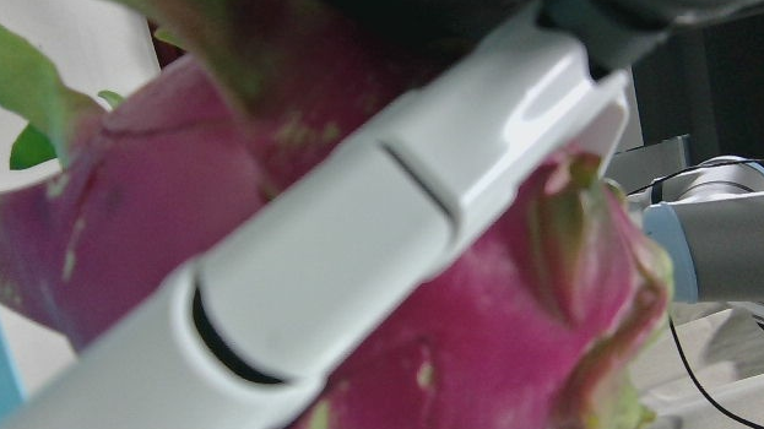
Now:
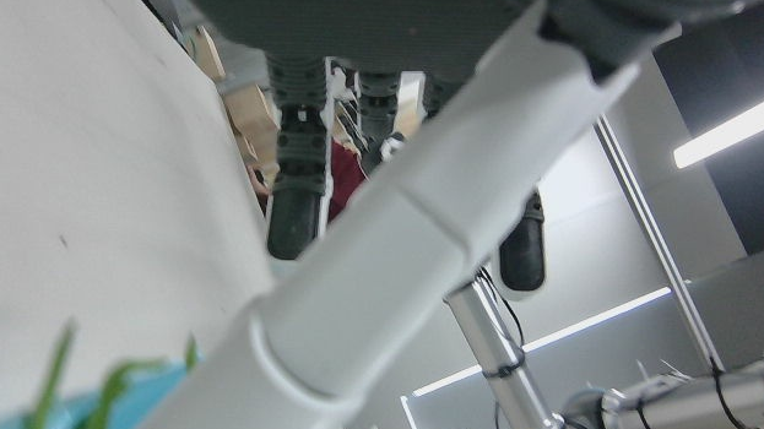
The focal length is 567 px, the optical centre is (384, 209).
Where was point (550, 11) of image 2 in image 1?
on the gripper
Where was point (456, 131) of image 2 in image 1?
moved
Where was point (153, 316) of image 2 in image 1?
out of view
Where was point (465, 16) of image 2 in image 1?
moved
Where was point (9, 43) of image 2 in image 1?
out of view
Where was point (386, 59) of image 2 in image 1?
moved
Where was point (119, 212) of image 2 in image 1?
out of view
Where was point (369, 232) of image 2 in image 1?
moved
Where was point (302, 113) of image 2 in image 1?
moved
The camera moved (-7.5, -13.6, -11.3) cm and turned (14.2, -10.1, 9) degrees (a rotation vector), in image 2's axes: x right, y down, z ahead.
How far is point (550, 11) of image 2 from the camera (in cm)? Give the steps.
Same point in image 1: it moves with the camera, so can't triangulate
Estimated depth ≈ 7.0 cm
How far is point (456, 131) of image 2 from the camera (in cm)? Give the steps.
Same point in image 1: it moved, so can't triangulate
Estimated depth ≈ 6.8 cm
